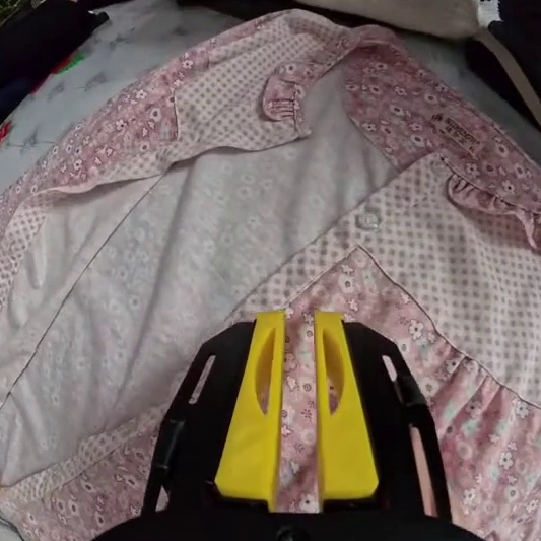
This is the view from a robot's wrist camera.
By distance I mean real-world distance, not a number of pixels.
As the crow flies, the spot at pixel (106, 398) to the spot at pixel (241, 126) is 24 cm.
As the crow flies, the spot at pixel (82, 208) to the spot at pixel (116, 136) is 8 cm.
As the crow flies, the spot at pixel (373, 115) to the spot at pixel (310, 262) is 15 cm.
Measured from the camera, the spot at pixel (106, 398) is 18 cm away.
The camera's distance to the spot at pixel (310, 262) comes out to 20 cm.
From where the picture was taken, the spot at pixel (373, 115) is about 23 cm away.
